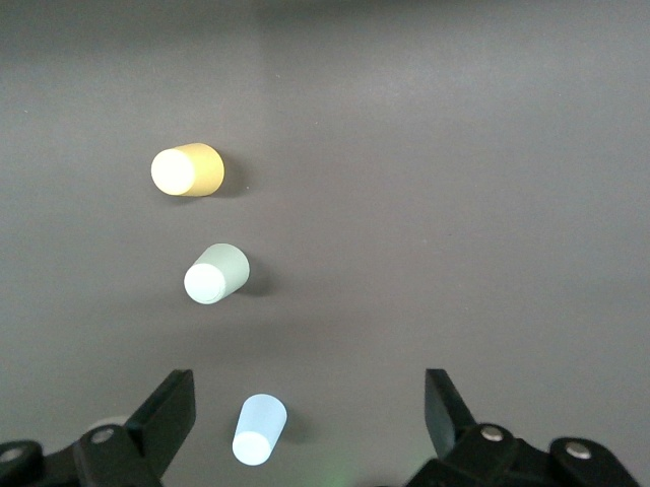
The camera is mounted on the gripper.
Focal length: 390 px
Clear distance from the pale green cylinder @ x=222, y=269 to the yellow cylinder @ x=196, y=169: 75 mm
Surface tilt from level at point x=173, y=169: 1 deg
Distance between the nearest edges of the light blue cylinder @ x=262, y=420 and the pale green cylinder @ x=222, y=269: 197 mm
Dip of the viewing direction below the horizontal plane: 77 deg
